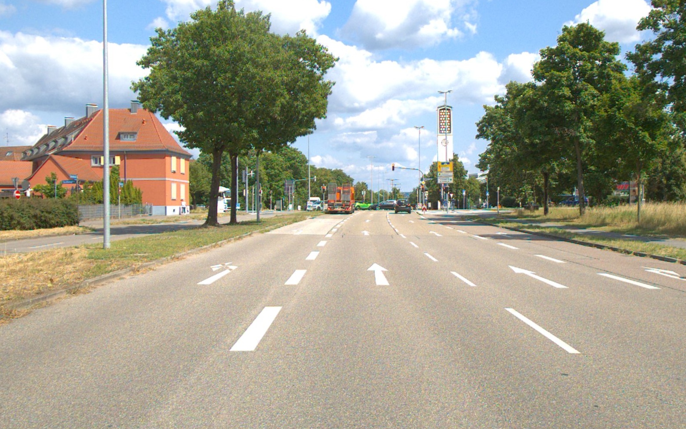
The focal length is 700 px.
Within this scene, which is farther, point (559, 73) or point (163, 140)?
point (163, 140)

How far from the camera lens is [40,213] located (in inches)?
1601

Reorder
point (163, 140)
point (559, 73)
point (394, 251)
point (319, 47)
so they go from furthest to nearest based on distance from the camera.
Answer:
point (163, 140) > point (559, 73) > point (319, 47) > point (394, 251)

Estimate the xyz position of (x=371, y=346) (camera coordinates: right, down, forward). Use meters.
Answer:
(0.30, 1.33, 7.44)

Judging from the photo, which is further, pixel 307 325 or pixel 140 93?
pixel 140 93

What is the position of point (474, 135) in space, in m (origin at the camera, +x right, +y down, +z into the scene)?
(11.35, -6.49, 59.61)

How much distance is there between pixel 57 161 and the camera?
217ft

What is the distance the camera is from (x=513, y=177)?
232 ft

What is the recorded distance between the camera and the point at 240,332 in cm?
820

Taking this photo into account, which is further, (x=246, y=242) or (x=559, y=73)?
(x=559, y=73)

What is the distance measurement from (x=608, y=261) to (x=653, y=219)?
56.6 ft

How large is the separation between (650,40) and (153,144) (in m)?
55.0

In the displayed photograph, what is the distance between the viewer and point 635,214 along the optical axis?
40.0 meters

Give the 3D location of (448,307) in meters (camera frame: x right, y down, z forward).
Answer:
(1.54, 1.30, 10.21)

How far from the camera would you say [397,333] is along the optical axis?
8135mm

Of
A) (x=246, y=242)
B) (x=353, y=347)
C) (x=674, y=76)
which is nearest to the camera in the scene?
(x=353, y=347)

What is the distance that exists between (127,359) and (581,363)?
173 inches

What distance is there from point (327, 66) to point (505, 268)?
22.5m

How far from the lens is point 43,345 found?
754 centimetres

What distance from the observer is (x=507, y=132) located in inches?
2205

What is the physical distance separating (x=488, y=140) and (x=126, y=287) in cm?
5111

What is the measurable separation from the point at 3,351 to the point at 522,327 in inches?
230

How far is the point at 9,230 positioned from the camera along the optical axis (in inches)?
1534
